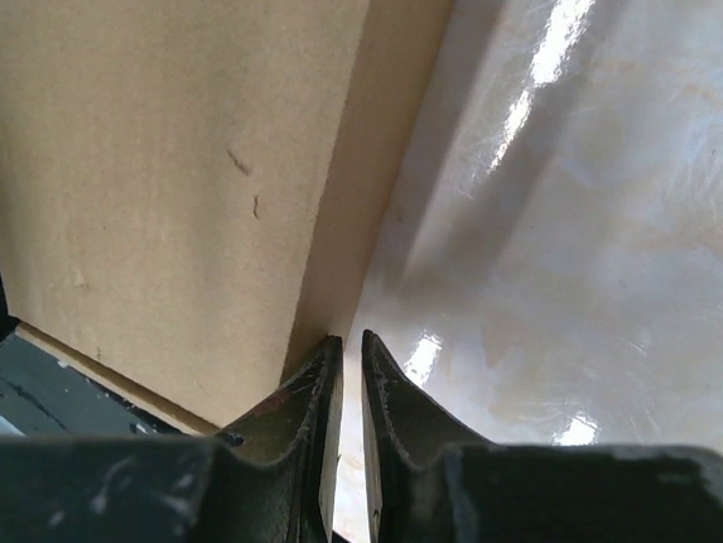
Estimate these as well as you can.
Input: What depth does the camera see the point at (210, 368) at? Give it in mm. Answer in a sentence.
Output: Looking through the camera, the point at (210, 368) is about 125 mm away.
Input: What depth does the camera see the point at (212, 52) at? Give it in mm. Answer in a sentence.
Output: Looking through the camera, the point at (212, 52) is about 91 mm away.
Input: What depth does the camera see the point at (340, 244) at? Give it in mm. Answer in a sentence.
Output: Looking through the camera, the point at (340, 244) is about 117 mm away.
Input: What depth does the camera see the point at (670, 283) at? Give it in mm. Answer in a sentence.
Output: Looking through the camera, the point at (670, 283) is about 114 mm away.
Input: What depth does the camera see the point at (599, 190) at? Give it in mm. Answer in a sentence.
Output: Looking through the camera, the point at (599, 190) is about 113 mm away.
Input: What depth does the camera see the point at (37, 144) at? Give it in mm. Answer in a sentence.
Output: Looking through the camera, the point at (37, 144) is about 119 mm away.
